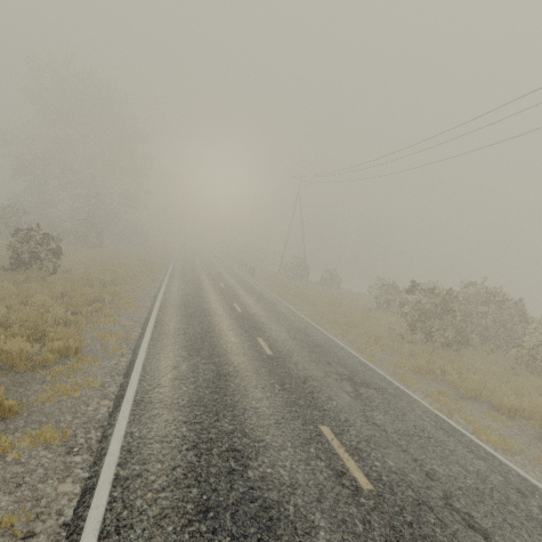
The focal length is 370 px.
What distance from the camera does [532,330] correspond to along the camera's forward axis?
1520 cm

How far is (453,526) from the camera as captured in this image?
4.90m

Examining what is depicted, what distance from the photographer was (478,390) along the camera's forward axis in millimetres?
11618

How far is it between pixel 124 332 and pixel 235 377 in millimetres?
4706

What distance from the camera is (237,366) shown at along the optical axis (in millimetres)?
9461

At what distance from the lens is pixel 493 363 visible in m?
15.7

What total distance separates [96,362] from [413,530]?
23.9ft

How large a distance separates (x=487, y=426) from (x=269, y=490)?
669 cm

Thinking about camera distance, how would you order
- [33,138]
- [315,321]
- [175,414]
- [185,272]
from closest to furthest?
[175,414] → [315,321] → [185,272] → [33,138]

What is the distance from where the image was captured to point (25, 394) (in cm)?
677

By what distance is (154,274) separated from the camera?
25348mm

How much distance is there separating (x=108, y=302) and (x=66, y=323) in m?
3.39

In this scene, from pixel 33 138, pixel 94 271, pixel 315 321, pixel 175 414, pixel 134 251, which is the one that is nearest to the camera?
pixel 175 414

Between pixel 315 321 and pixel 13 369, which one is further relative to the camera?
pixel 315 321

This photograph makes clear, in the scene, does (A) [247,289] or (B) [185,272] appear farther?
(B) [185,272]

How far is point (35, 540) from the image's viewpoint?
3.87 m

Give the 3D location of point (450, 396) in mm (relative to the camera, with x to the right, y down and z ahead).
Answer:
(5367, 3776, 11042)

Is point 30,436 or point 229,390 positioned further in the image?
point 229,390

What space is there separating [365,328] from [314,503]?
1513 centimetres
